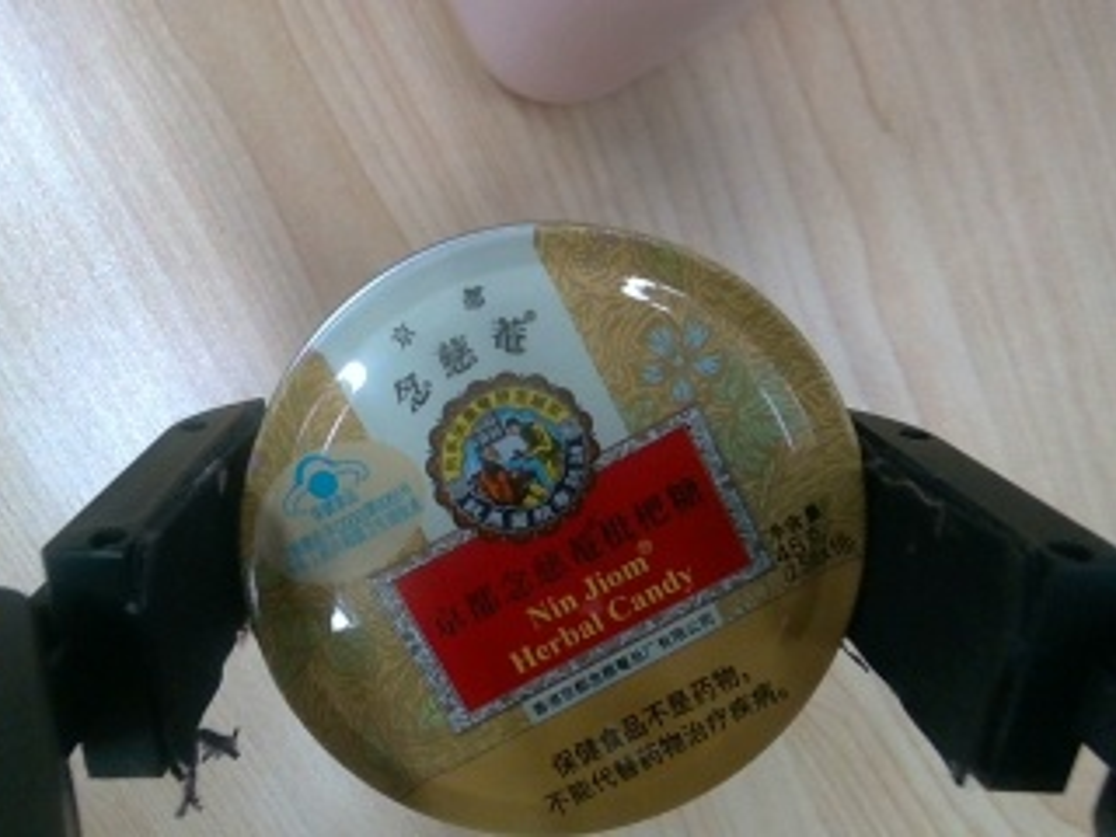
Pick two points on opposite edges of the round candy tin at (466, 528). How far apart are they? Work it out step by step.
Real size ≈ 6.5 cm
Endpoints: (245, 528), (863, 528)
Apparent size = 863 − 245 = 618 px
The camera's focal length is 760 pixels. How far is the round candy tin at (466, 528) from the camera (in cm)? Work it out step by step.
Distance from the camera = focal length × real size / apparent size = 760 × 6.5 / 618 = 8.0 cm
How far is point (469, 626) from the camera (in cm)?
7.8
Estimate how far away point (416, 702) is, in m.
0.08
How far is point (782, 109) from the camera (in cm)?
17.8
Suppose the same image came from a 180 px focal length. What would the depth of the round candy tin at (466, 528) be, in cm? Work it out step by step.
Distance from the camera = focal length × real size / apparent size = 180 × 6.5 / 618 = 1.9 cm
